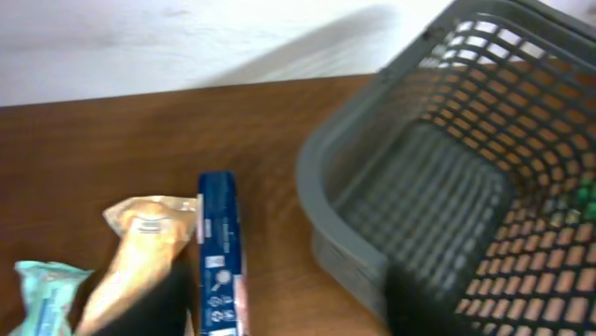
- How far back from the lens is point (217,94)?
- Approximately 62.4 cm
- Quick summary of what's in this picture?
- A wrist-camera view of a tabletop with a perforated plastic basket and several small wrapped or packet-like items beside it.
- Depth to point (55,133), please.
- Approximately 54.7 cm
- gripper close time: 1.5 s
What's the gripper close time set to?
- The gripper close time is 1.5 s.
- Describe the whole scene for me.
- A dark plastic basket with perforated sides sits tilted on a brown wooden surface, on the right of the view. To its left are a few wrapper-like items: a tan one, a dark blue one with pale markings and a teal one. A pale wall or surface runs along the back, and blurry dark shapes show at the bottom edge.
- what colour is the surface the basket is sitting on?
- Dark brown
